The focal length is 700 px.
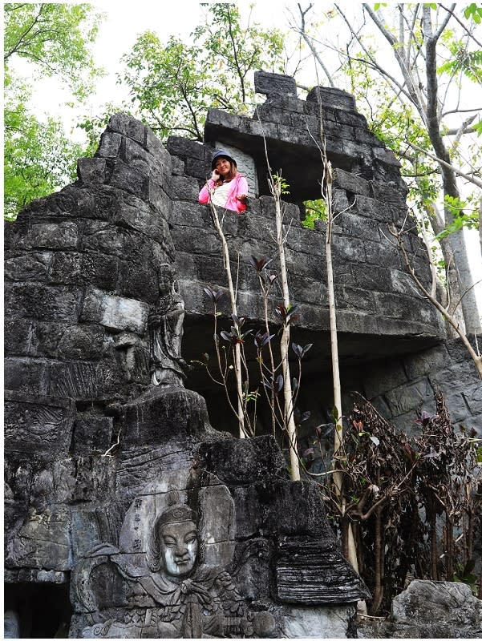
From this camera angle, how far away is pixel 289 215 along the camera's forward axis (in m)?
6.41

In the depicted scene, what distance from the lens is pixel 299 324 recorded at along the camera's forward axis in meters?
5.88

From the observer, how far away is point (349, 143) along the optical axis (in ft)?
24.4

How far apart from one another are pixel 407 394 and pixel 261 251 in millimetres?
2029

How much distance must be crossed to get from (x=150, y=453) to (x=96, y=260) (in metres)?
1.46

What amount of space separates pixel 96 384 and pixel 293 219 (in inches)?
111

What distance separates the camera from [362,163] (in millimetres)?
7465

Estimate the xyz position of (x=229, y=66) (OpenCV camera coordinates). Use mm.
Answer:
(-190, -4310, 11820)

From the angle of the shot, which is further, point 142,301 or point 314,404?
point 314,404

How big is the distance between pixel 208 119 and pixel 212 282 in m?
1.98

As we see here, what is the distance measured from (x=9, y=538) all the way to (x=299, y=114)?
5.28 metres

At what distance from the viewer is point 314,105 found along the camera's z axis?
7.50 meters

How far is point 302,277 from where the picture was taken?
243 inches

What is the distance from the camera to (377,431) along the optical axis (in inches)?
192

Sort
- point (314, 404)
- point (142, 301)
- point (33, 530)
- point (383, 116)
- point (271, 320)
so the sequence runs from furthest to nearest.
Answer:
point (383, 116)
point (314, 404)
point (271, 320)
point (142, 301)
point (33, 530)

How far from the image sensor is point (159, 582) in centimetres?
342

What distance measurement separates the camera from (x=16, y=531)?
141 inches

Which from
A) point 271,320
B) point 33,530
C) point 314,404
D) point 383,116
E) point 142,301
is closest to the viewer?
point 33,530

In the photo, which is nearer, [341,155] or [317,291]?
[317,291]

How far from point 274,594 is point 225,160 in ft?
13.2

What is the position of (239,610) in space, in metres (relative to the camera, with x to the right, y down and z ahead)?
(-0.01, 1.37, 3.28)

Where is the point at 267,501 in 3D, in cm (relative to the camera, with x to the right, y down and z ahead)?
(13, 91, 352)

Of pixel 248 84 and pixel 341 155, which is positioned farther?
pixel 248 84
